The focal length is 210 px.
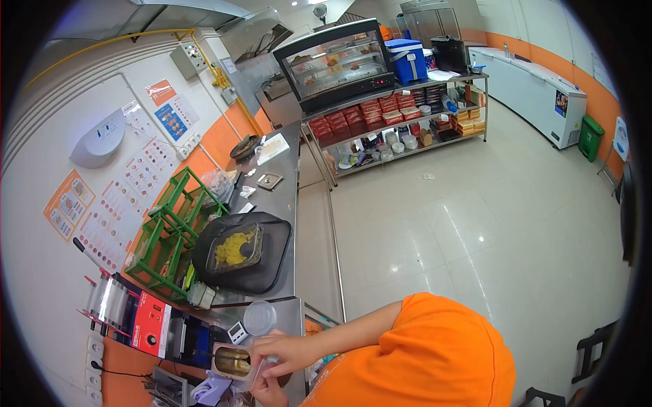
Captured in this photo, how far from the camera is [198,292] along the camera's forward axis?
0.719 m

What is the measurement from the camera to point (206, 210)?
3.667ft

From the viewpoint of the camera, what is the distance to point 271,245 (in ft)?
2.864

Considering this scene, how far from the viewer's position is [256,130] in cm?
226.4

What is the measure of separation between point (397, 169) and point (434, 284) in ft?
3.996

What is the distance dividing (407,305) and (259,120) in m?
2.562

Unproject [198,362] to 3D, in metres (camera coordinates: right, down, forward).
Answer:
(-0.444, 0.553, 0.520)

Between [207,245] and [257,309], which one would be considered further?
[207,245]

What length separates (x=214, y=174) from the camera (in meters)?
1.176

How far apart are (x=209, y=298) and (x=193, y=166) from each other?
1011 millimetres

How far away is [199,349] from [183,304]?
0.313 metres

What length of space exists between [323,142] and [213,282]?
5.312 ft

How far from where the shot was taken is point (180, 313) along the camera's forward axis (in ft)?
1.839

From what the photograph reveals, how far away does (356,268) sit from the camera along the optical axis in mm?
1538

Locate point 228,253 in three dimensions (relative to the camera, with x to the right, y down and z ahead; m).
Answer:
(-0.384, 0.175, 0.823)

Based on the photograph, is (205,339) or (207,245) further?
(207,245)

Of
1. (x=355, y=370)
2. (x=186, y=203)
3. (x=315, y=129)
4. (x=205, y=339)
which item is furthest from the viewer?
(x=315, y=129)

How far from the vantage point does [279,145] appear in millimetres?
1370

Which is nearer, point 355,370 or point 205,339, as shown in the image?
point 355,370

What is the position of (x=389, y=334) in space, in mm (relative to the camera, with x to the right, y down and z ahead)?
(91, 158, 225)

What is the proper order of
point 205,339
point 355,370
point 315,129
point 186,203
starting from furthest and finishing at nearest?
point 315,129, point 186,203, point 205,339, point 355,370

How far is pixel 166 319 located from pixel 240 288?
363mm

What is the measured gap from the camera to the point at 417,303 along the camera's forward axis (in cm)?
30.7
